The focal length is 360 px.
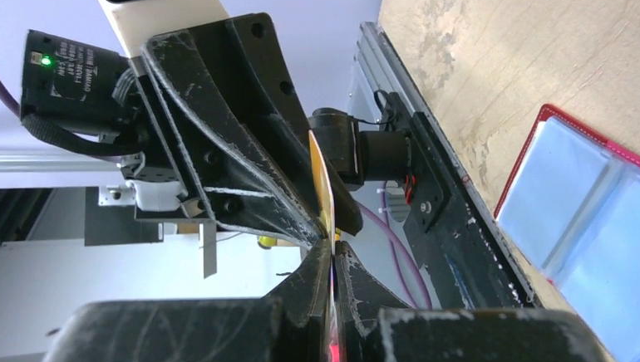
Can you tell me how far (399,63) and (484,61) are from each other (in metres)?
0.207

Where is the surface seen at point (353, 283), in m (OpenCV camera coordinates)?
(0.009, 0.026, 0.091)

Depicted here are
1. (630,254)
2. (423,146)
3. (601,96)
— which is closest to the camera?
(630,254)

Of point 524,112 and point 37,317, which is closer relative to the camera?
point 524,112

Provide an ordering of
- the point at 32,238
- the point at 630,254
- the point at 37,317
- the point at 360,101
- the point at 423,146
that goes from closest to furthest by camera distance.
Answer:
the point at 630,254 → the point at 423,146 → the point at 360,101 → the point at 37,317 → the point at 32,238

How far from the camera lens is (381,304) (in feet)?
0.266

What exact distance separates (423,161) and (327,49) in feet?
1.115

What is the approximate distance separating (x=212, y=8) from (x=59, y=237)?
10.913 feet

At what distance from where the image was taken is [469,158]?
1.117ft

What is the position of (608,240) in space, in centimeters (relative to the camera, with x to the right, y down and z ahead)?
(16.3, 3.4, 19.3)

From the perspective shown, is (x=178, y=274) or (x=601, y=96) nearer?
(x=601, y=96)

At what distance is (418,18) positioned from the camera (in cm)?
43.5

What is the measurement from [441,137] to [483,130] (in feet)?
0.271

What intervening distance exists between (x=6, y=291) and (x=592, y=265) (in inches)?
130.47

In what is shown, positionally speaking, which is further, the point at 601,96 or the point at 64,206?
the point at 64,206

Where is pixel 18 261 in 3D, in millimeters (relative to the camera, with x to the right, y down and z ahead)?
(-2122, 567, 2628)

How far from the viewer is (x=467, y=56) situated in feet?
1.109

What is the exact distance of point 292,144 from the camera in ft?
0.571

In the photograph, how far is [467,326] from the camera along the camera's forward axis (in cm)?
3.1

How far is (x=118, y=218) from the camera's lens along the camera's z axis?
1.151 metres

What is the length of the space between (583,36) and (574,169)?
0.084m

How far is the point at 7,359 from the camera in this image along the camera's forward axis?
7.528 feet

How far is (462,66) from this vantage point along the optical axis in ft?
1.138
